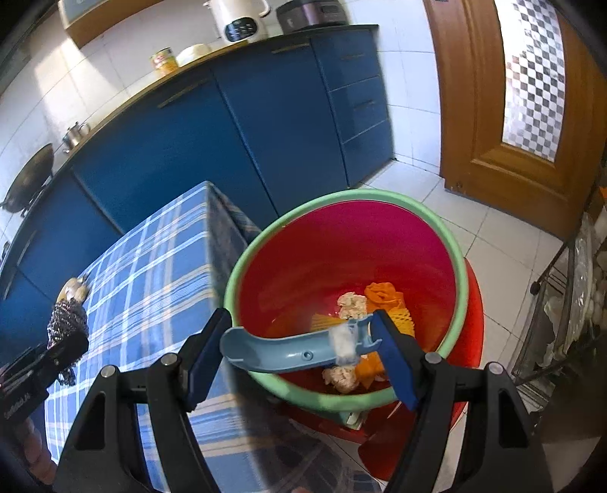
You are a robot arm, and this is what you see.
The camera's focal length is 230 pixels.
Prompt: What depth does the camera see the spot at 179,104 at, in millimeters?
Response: 468 millimeters

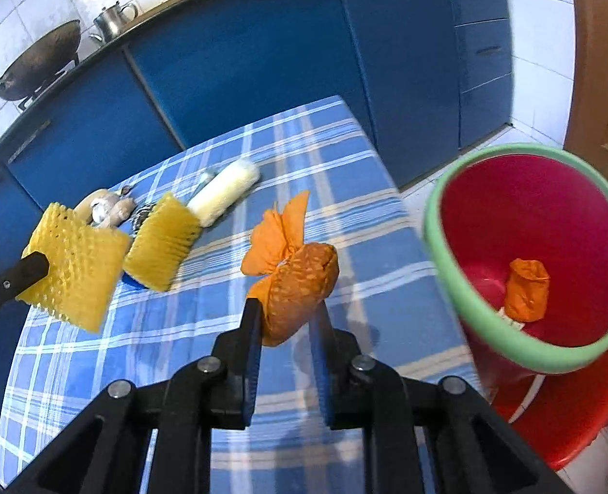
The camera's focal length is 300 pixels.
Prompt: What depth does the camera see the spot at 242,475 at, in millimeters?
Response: 140 millimeters

